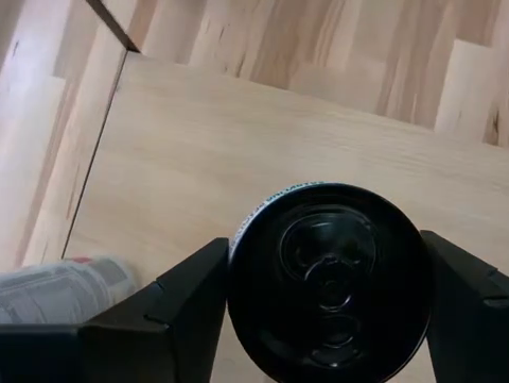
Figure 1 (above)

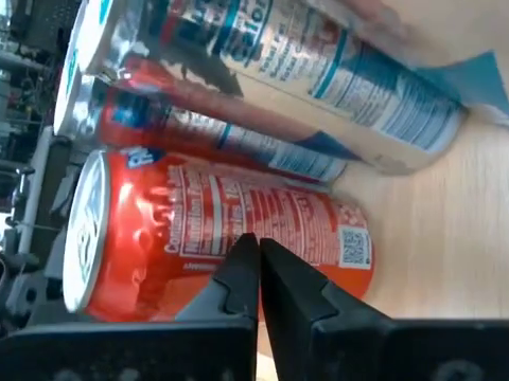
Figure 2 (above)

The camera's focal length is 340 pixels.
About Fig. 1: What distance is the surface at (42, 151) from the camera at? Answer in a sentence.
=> The z-distance from the camera to the surface at (42, 151) is 11.9 inches.
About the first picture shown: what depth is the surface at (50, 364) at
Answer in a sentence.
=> Along the camera's viewing axis, the surface at (50, 364) is 1.5 inches out.
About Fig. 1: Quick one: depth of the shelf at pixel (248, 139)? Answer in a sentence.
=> The shelf at pixel (248, 139) sits 9.9 inches from the camera.
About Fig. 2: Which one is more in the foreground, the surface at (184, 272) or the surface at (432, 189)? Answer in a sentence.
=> Of the surface at (184, 272) and the surface at (432, 189), the shallower in depth is the surface at (184, 272).
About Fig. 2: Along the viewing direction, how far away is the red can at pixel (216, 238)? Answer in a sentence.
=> The red can at pixel (216, 238) has a depth from the camera of 4.4 inches.
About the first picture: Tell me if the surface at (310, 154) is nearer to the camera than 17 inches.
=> yes
